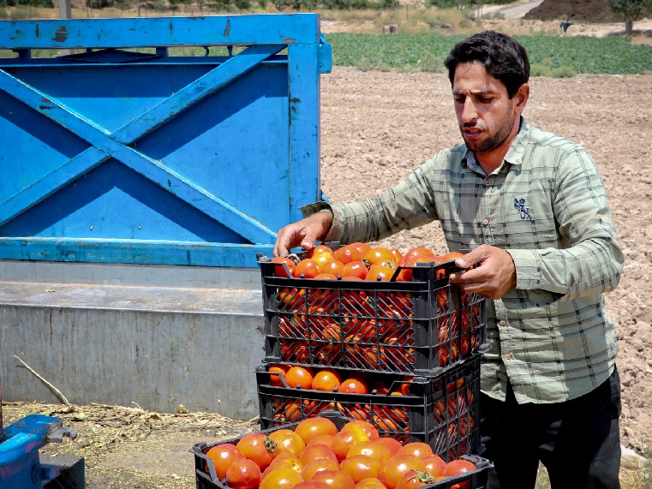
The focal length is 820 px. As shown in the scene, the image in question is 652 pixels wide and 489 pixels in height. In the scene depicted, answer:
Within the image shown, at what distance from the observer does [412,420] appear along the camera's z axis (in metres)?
2.37

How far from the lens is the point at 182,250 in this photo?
5376mm

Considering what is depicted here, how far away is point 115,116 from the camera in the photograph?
17.7ft

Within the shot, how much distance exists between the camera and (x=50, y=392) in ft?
16.6

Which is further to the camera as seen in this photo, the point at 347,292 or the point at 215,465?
the point at 347,292

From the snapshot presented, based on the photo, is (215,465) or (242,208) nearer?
(215,465)

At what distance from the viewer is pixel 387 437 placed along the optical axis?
2.38 meters

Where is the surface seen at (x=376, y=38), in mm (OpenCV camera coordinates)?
(2950, -12017, 47795)

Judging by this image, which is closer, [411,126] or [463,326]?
[463,326]

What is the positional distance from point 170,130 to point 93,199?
0.74 meters

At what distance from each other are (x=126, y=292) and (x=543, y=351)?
3.34 meters

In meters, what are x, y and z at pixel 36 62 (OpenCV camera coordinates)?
(-1.90, -1.19, 5.44)

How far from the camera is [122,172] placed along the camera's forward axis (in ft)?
17.8

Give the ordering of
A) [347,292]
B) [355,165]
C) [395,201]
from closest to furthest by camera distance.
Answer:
1. [347,292]
2. [395,201]
3. [355,165]

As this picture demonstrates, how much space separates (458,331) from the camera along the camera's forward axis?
2513mm

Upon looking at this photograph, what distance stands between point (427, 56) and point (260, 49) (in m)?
28.6

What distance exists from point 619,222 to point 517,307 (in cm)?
673

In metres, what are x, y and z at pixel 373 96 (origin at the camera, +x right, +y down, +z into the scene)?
(1.16, -3.63, 20.09)

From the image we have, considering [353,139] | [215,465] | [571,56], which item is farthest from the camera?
[571,56]

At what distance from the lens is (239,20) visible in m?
4.90

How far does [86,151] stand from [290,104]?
4.70 feet

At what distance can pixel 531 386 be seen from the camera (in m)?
2.73

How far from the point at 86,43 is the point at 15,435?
3.67m
